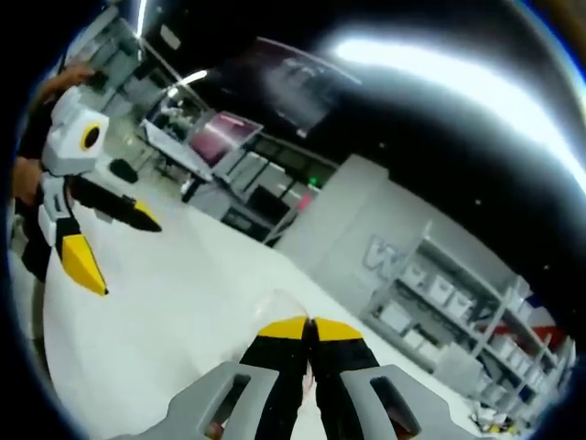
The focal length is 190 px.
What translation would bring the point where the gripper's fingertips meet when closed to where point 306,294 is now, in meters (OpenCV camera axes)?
(-0.006, 0.225, 0.661)

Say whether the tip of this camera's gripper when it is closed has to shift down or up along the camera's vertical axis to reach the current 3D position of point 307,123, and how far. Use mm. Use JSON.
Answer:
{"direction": "up", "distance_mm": 410}

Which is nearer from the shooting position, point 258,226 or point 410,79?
point 410,79

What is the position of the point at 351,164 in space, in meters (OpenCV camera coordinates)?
(0.802, -1.111, 3.200)

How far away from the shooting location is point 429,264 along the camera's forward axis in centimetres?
236.7

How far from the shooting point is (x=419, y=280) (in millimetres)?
2015

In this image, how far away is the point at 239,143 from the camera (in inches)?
23.07

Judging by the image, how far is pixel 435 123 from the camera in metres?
1.730

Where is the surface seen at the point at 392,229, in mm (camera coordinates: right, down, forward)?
(1343, 20, 2789)

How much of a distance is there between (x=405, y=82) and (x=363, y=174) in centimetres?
173.9

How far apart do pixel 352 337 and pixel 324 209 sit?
3.039 meters

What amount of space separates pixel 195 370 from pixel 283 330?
15.6cm

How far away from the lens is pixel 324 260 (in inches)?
115.99

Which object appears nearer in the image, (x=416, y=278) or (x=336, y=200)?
(x=416, y=278)

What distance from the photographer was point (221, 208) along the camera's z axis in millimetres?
2213

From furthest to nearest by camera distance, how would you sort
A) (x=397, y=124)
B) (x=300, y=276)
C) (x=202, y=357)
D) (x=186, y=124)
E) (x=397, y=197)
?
(x=186, y=124), (x=397, y=197), (x=397, y=124), (x=300, y=276), (x=202, y=357)

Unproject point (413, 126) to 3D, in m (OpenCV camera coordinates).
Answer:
(1.450, -1.370, 2.048)

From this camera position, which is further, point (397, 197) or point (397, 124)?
point (397, 197)

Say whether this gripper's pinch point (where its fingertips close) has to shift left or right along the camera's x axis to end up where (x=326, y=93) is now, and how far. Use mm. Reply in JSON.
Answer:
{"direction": "right", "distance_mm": 67}

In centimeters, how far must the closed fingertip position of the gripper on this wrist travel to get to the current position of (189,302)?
22.1

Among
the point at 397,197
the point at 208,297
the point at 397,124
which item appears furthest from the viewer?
the point at 397,197

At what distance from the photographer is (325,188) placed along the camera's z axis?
3196 millimetres

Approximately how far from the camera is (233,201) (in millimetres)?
2276

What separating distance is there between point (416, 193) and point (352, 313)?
2.180 m

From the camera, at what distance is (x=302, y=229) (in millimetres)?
3079

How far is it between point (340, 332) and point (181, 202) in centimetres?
70.8

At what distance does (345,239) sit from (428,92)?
2403 mm
